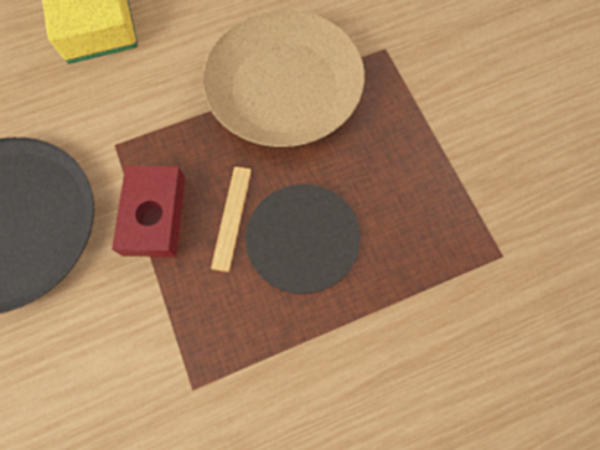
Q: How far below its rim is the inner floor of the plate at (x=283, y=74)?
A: 1.8 centimeters.
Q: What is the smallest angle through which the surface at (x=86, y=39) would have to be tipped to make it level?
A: 89 degrees.
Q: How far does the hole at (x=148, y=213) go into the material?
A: 1.6 centimeters.
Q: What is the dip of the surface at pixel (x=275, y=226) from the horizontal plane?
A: 0 degrees.
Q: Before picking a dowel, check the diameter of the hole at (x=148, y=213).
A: 2.3 centimeters.
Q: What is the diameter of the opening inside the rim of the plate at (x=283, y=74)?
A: 15.0 centimeters.
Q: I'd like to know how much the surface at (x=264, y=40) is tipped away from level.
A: 28 degrees.
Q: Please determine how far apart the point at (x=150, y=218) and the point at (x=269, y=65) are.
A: 19.2 centimeters.
